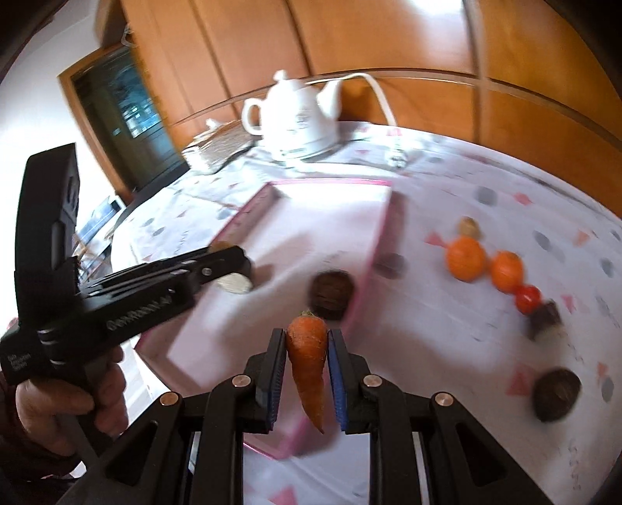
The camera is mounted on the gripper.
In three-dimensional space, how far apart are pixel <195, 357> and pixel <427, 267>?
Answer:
241 mm
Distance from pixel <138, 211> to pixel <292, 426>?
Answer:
730 mm
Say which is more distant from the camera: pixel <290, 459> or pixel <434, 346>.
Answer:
Pixel <434, 346>
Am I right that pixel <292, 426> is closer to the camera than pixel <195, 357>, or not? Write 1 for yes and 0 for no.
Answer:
1
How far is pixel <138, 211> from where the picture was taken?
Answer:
586 mm
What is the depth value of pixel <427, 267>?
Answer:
210 mm
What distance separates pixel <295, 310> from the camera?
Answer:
214 mm
